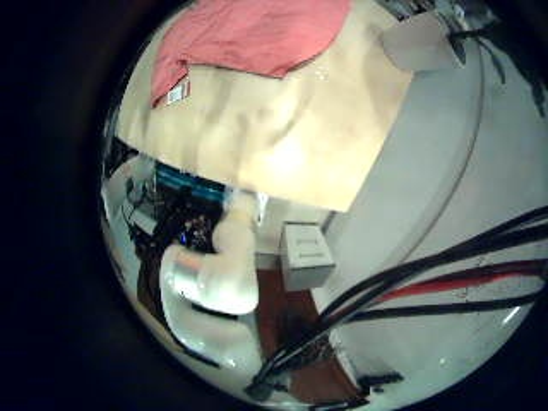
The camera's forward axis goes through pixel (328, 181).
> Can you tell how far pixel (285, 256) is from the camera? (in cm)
Around 101.2 cm.
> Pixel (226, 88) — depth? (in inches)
Around 7.8 in.
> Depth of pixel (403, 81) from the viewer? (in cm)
Around 32.7 cm.
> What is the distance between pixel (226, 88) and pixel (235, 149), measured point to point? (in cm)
Around 15.2 cm.
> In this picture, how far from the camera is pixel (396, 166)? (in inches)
Around 31.4 in.
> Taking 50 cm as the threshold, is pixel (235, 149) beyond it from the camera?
No.
